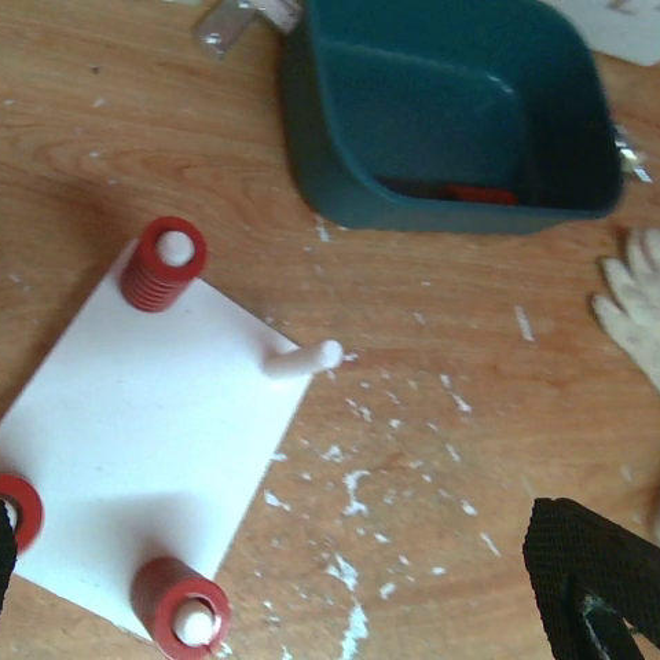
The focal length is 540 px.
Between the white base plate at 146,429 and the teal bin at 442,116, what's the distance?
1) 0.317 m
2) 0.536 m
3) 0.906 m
1) 0.317 m
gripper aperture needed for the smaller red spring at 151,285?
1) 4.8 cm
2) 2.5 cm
2) 2.5 cm
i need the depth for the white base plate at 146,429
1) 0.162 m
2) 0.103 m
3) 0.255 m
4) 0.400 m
3) 0.255 m
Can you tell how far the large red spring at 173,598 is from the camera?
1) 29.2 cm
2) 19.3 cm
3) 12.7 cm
2) 19.3 cm
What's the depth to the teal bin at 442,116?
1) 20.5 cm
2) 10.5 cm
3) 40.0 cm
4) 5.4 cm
3) 40.0 cm
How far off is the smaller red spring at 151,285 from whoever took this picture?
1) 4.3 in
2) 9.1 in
2) 9.1 in
